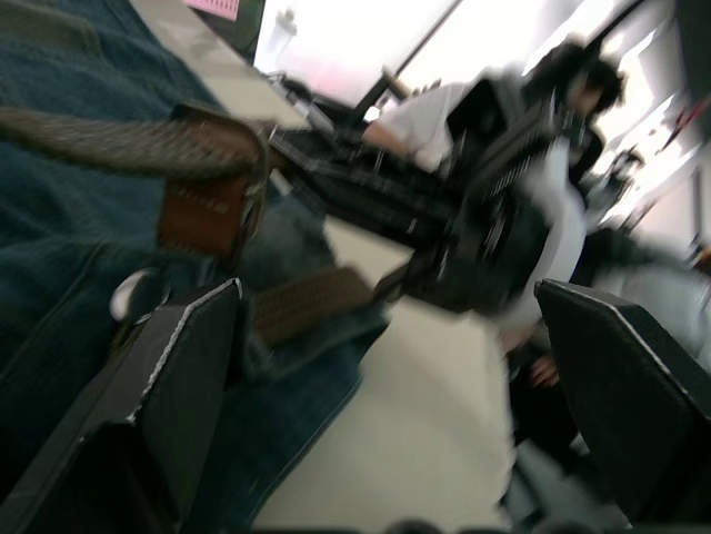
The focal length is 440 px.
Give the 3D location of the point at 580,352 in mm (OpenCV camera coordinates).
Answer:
(45, 17, 85)

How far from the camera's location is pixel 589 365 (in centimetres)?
8.1

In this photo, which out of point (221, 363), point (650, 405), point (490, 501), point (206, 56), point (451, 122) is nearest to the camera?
point (650, 405)

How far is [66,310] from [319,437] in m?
0.125

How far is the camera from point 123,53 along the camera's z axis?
13.40 inches

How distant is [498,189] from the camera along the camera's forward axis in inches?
6.42

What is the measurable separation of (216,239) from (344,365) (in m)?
0.137

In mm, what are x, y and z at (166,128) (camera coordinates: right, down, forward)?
(-58, -42, 137)

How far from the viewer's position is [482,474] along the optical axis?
1.063ft

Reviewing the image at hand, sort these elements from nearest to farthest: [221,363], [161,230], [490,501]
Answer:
[221,363] < [161,230] < [490,501]

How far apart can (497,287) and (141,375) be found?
0.451ft

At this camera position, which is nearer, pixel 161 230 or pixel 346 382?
pixel 161 230

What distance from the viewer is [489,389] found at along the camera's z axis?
0.448 metres

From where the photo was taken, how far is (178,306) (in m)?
0.076

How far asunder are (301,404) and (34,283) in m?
0.123

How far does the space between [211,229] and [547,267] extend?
4.96 inches

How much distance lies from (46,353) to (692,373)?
0.170 meters

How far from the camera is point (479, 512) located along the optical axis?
28.9 cm

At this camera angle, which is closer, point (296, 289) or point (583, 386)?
point (583, 386)

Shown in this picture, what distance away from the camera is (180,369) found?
0.068 metres

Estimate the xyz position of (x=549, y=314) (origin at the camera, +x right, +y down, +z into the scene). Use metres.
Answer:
(0.045, 0.011, 0.099)

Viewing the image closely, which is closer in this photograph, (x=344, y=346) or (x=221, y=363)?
(x=221, y=363)

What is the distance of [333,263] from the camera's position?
311 mm
